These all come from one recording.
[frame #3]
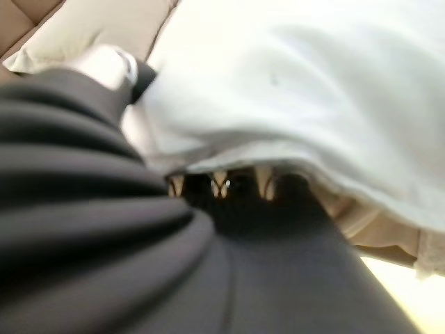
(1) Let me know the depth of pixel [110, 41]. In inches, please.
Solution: about 19.8 inches
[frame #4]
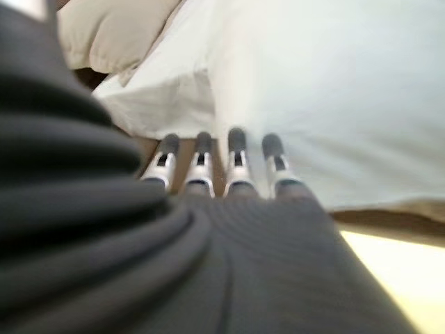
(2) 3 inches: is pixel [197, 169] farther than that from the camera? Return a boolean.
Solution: true
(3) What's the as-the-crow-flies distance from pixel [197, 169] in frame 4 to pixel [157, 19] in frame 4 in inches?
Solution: about 19.3 inches
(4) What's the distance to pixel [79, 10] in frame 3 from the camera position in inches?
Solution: about 20.5 inches
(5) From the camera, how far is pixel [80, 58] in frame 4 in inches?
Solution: about 20.9 inches
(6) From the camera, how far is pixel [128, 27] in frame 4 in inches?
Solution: about 18.6 inches
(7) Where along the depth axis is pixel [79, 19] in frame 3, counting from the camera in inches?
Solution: about 20.3 inches
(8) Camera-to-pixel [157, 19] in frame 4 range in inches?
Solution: about 19.0 inches
